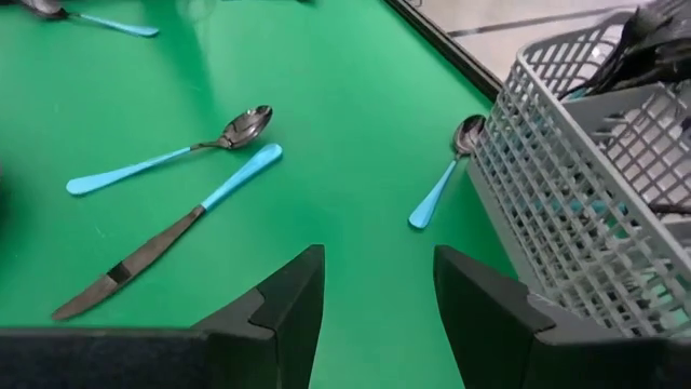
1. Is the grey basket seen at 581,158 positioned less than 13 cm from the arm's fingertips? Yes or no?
no
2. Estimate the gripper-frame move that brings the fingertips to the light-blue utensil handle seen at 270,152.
left by 9.1 cm / down by 3.0 cm / forward by 26.1 cm
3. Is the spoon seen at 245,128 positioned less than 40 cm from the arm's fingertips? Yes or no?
yes
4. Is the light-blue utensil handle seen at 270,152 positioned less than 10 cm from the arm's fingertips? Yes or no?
no
